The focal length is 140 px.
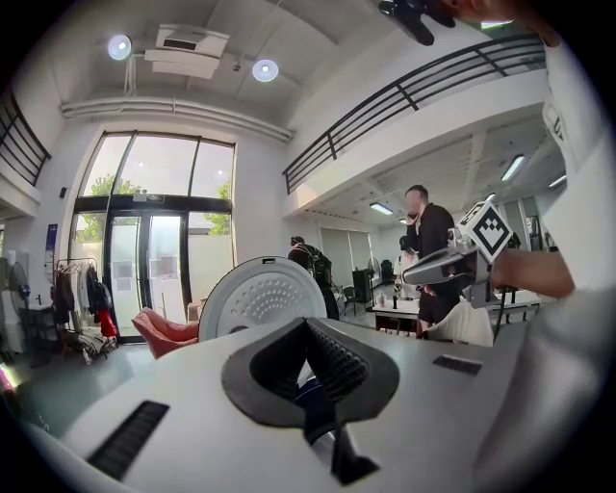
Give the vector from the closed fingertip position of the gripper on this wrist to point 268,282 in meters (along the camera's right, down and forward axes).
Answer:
(-0.073, 0.013, 0.145)

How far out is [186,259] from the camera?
2260 mm

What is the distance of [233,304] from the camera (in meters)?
0.209

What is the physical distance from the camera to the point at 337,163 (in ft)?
6.897

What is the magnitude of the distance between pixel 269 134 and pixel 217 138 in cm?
137.0

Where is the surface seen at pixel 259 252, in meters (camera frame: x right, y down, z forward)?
(-0.923, 0.134, 2.943)

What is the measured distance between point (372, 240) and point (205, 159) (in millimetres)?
6341

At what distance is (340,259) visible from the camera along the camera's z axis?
450.1 centimetres

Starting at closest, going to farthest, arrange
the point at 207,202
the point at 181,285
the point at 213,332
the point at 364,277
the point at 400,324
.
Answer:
the point at 213,332 < the point at 400,324 < the point at 181,285 < the point at 207,202 < the point at 364,277

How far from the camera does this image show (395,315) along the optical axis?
1.526 meters

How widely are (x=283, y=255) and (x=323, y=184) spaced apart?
1.764 meters

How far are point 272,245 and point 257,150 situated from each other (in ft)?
8.257

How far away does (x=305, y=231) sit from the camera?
12.423 ft

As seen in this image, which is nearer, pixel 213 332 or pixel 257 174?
pixel 213 332

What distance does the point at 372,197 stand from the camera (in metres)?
3.195

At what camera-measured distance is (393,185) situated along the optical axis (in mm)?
2610

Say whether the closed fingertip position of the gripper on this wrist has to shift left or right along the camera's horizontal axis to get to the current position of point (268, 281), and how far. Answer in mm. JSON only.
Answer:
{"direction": "left", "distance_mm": 73}

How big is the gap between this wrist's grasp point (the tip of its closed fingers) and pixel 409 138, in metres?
2.142

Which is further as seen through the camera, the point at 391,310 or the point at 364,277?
the point at 364,277

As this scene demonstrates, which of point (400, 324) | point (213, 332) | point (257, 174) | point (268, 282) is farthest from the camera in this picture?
point (257, 174)

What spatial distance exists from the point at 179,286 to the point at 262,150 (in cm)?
369.4

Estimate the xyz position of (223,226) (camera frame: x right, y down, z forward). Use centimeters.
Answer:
(-169.4, -41.7, 283.8)

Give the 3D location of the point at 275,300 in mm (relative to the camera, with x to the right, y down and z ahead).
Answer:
(-52, 101, 257)

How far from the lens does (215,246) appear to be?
2.669 meters

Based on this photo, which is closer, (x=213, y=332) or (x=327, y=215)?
(x=213, y=332)

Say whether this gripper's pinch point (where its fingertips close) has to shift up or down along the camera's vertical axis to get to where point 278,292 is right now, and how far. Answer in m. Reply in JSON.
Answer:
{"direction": "down", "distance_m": 0.033}

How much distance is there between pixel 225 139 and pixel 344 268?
5.029 meters
